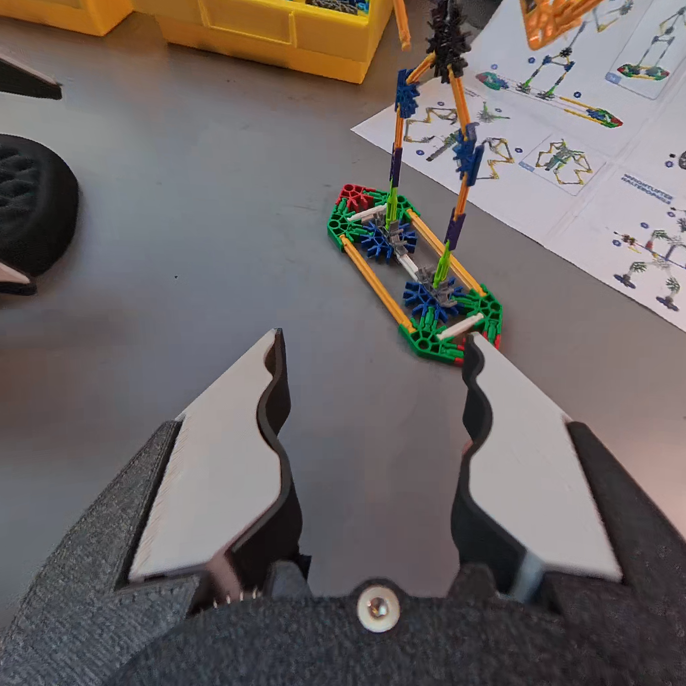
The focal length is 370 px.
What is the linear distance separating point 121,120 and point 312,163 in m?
0.153

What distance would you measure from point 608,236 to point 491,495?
288 millimetres

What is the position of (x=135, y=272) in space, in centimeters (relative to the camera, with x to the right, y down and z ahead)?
(-12.4, -4.1, 24.1)

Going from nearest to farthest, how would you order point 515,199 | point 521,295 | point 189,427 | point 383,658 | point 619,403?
point 383,658 < point 189,427 < point 619,403 < point 521,295 < point 515,199

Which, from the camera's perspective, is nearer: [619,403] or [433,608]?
[433,608]

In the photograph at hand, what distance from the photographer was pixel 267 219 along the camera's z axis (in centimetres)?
26.9

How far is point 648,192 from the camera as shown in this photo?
0.982ft

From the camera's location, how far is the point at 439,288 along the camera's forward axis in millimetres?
216

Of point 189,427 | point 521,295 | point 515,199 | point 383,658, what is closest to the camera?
point 383,658

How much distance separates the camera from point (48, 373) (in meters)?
0.204

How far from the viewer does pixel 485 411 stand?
0.092 meters

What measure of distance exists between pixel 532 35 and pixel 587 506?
0.129 metres

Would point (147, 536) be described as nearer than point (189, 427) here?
Yes

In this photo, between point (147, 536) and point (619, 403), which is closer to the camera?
point (147, 536)

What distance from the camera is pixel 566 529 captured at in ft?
0.197

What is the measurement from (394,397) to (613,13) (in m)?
0.416

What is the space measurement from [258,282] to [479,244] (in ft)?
0.508

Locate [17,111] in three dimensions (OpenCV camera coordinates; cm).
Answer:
(-24.4, -17.2, 32.2)

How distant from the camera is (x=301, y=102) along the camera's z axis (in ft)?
1.147

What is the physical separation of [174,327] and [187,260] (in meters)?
0.050

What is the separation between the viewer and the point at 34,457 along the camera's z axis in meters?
0.181

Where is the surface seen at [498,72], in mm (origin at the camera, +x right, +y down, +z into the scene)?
(157, -265, 375)

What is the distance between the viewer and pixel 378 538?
16.0 cm
